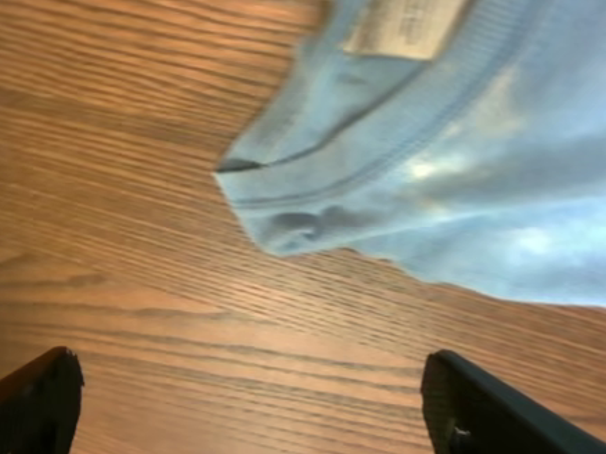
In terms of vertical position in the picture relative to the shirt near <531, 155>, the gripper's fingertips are further down.
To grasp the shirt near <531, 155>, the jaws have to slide right.
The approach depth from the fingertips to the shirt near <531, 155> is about 95 mm.
